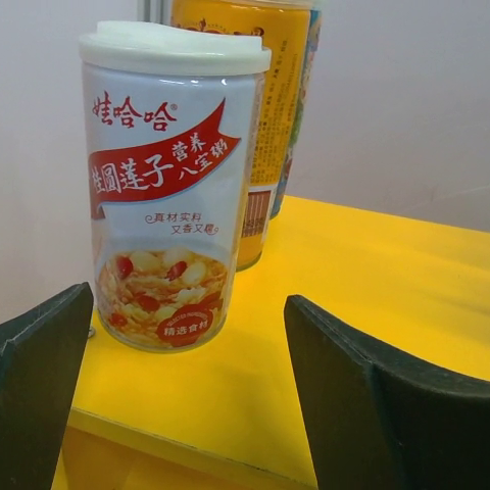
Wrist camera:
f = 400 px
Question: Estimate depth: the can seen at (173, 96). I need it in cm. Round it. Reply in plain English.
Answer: The distance from the camera to the can seen at (173, 96) is 12 cm.

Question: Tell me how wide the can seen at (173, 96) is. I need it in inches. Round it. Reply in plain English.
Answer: The breadth of the can seen at (173, 96) is about 2 in.

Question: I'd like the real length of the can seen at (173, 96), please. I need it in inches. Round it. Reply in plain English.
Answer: The estimate for the length of the can seen at (173, 96) is 5 in.

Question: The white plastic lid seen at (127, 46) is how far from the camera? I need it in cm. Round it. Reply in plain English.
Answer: The distance from the camera to the white plastic lid seen at (127, 46) is 12 cm.

